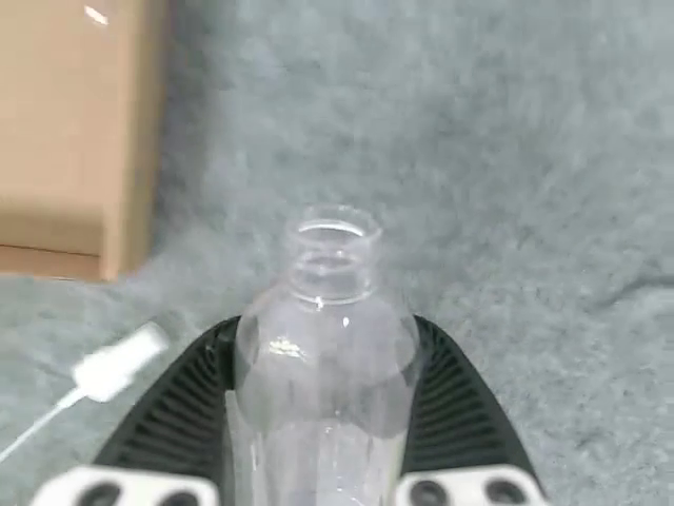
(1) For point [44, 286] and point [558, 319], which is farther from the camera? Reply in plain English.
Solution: Comparing point [558, 319] and point [44, 286], the more distant object is point [558, 319].
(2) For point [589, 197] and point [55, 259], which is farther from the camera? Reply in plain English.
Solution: Comparing point [55, 259] and point [589, 197], the more distant object is point [589, 197].
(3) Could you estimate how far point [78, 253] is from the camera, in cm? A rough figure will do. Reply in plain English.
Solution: Point [78, 253] appears at a camera distance of 24 cm.
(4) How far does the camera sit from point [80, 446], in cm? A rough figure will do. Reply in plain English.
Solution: The z-distance from the camera to point [80, 446] is 25 cm.
